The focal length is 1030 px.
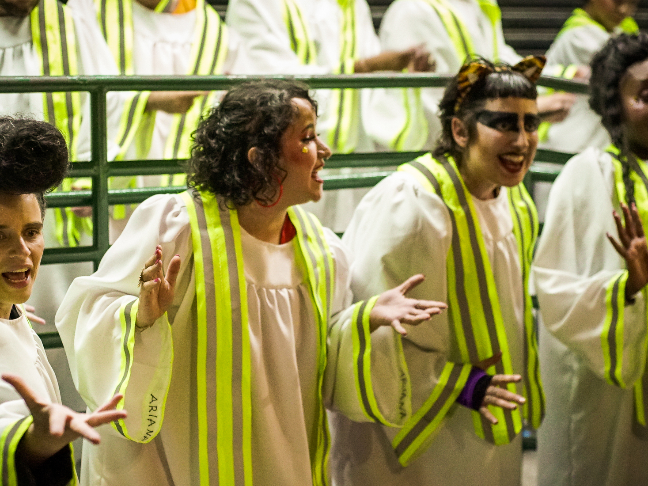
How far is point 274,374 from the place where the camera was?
8.74 ft

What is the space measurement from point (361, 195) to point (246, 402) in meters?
2.22

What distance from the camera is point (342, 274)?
9.46ft

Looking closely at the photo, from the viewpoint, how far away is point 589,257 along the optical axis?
3.32 m

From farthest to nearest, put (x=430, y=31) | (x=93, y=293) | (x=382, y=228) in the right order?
(x=430, y=31) → (x=382, y=228) → (x=93, y=293)

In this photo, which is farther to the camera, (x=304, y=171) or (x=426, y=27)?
(x=426, y=27)

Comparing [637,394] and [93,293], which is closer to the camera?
[93,293]

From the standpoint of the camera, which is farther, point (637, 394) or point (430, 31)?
point (430, 31)

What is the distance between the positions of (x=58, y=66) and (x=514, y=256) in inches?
69.7

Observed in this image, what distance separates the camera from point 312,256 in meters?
2.73

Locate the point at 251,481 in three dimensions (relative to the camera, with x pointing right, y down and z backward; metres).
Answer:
(-0.18, 0.60, -2.59)

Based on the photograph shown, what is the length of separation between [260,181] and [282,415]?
607 millimetres

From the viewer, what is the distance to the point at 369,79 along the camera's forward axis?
11.8 ft

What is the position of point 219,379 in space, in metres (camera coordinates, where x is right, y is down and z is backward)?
(-0.26, 0.34, -2.55)

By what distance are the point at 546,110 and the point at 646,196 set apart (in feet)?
4.37

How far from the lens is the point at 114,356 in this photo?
2.43 m

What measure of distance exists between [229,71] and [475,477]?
6.88 feet

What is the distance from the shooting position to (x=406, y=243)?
299 cm

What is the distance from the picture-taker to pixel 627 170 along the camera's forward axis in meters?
3.36

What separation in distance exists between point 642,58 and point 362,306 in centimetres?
141

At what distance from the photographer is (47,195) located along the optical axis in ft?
10.2

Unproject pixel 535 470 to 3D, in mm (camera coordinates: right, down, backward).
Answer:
(912, 982, -4467)

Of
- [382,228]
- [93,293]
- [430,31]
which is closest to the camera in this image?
[93,293]
